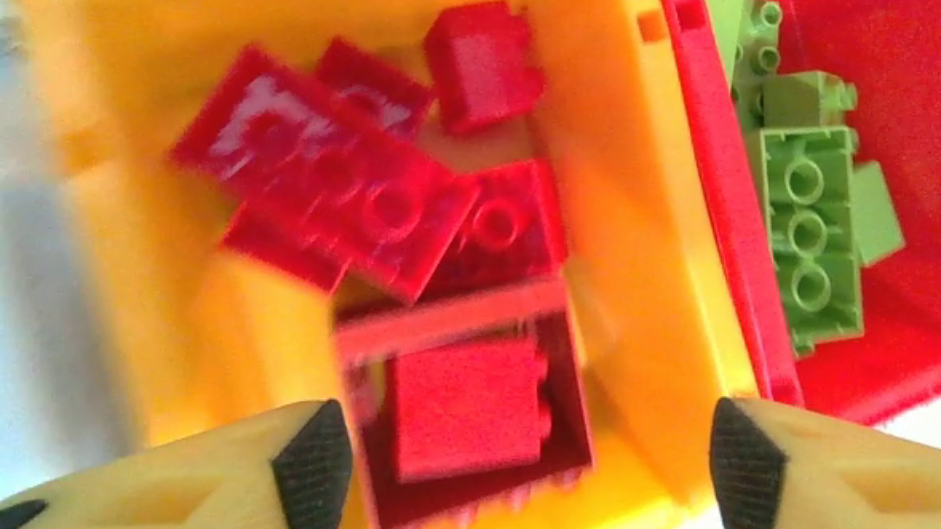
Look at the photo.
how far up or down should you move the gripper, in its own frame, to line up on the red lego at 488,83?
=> up by 27 millimeters
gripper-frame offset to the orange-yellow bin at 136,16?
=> left by 72 millimeters; up by 53 millimeters; forward by 47 millimeters
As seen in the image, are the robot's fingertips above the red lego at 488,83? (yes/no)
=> no
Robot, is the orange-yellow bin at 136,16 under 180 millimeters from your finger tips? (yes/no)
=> yes
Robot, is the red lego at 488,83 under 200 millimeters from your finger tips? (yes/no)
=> yes
